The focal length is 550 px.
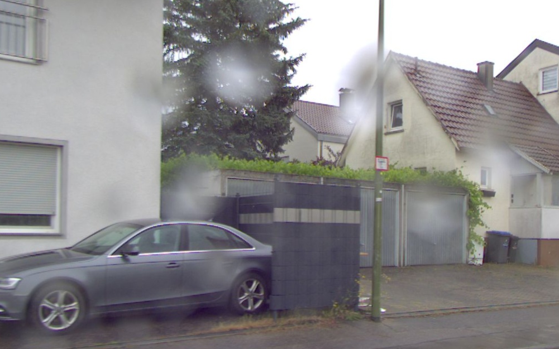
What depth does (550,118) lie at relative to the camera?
23.9 m

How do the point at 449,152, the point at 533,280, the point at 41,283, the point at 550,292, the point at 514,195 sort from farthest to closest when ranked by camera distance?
the point at 514,195 → the point at 449,152 → the point at 533,280 → the point at 550,292 → the point at 41,283

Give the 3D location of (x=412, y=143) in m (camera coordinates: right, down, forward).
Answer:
(4.79, -1.06, 19.99)

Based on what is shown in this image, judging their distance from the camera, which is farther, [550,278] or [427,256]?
[427,256]

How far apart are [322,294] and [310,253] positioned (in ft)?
2.16

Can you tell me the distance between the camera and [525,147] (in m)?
19.7

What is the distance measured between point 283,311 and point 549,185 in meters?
17.3

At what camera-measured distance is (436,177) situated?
1763 centimetres

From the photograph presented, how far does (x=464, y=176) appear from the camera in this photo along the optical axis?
1812 cm

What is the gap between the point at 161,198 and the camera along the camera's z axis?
36.6 ft

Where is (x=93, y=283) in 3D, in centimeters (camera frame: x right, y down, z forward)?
(-238, 134, 691)

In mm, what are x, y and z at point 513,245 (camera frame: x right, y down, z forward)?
(8301, 2440, 19515)

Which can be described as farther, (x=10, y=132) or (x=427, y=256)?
(x=427, y=256)

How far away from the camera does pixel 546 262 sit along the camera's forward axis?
17.9 metres

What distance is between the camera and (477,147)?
19.0 meters

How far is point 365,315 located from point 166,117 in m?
17.8

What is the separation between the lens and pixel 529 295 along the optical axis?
35.9 feet

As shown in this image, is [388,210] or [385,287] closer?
[385,287]

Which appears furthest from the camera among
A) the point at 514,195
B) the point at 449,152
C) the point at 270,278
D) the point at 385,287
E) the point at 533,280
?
the point at 514,195

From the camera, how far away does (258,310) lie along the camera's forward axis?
25.5 ft

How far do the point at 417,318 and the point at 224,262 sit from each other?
306cm

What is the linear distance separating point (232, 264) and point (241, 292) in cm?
46

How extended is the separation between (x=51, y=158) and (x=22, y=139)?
0.54m
